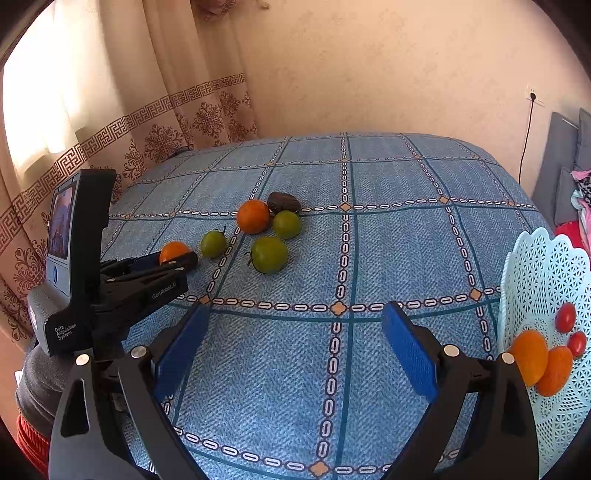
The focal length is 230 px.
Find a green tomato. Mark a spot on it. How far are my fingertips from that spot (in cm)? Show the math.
Where the fingertips would meet: pixel (294, 304), depth ≈ 12.9 cm
Green tomato: pixel (286, 222), depth ≈ 23.3 cm
Forward = object depth - fingertip depth = 23.3 - 12.9 = 10.4 cm
Right of the fingertips ≈ -0.8 cm
Down from the fingertips ≈ -5.7 cm
Distance = √(forward² + right² + down²) = √(10.4² + (-0.8)² + (-5.7)²) = 11.9 cm
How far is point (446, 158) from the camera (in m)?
0.302
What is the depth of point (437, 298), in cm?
16.0
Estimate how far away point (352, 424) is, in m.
0.111
